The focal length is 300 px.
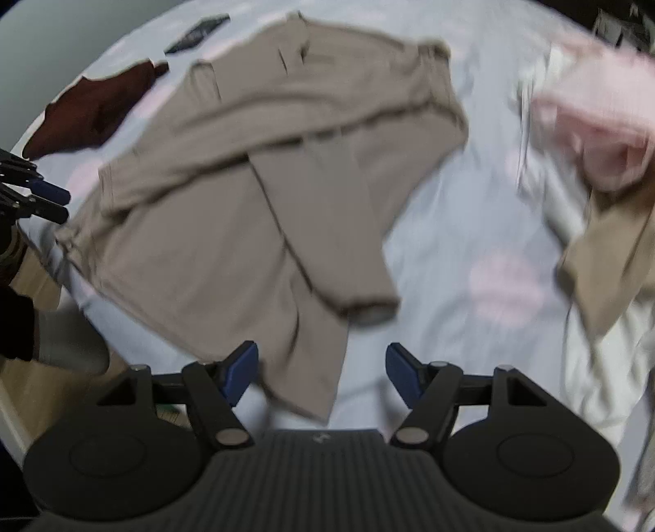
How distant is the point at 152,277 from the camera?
239mm

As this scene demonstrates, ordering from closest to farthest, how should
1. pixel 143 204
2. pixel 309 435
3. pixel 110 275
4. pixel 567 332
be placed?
pixel 309 435 < pixel 567 332 < pixel 110 275 < pixel 143 204

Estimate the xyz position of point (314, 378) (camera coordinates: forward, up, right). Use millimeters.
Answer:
(209, -73, -8)

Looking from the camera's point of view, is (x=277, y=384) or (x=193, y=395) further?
(x=277, y=384)

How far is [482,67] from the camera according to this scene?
36.1 centimetres

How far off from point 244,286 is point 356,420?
0.422ft

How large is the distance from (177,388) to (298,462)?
4.9 cm

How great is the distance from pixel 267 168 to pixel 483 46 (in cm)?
50.3

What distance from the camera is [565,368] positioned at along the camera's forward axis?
0.188 meters

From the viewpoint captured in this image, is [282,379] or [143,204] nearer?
[282,379]

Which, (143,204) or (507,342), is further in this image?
(143,204)

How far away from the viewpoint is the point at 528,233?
0.799 feet

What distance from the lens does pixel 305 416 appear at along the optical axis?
201mm

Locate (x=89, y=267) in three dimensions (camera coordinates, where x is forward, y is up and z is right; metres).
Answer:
(0.234, 0.008, -0.228)

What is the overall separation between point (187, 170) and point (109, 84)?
1.182 feet

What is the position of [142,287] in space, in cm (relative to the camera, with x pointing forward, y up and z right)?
(23.7, -1.1, -16.2)

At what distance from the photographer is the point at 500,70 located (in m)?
0.362

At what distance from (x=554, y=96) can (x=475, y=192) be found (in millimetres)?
144

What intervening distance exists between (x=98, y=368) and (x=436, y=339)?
20.10 inches

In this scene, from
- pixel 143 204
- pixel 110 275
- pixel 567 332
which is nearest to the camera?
pixel 567 332

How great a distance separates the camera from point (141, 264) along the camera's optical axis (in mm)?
244

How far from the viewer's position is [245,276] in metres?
0.231

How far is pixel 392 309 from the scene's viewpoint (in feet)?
0.739
